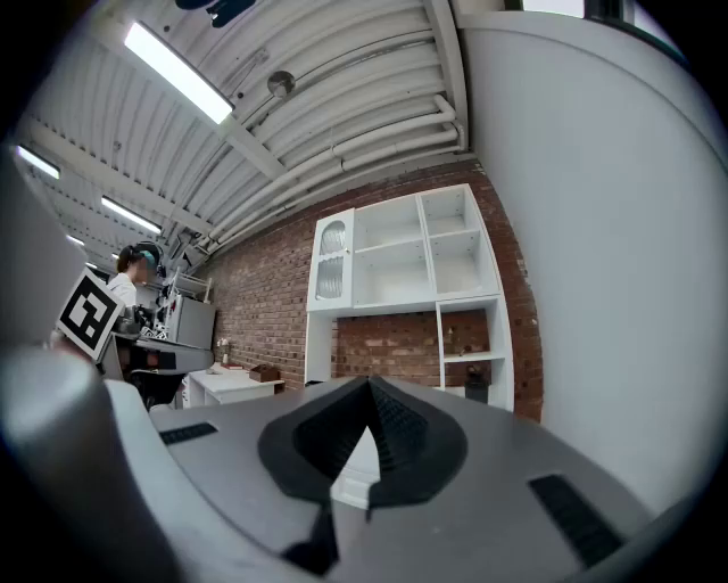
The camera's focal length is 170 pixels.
In the real scene, the point at column 271, row 370 and the point at column 217, row 239 are separated by 7.8 ft, point to point.
Measured from the camera, the point at column 302, row 260 is 5.1 ft away.
The distance between the camera and the point at column 355, row 239 comes out to 3.2 ft.
The z-distance from the camera to the point at column 357, row 334 is 3.7 ft.
In this image, the depth of the point at column 282, row 379 is roughly 4.2 ft.
Relative to the camera, the point at column 271, row 370 sits at a depth of 4.0 ft.
distance from the point at column 282, row 379 to the point at column 355, row 239 is roughly 4.2 ft
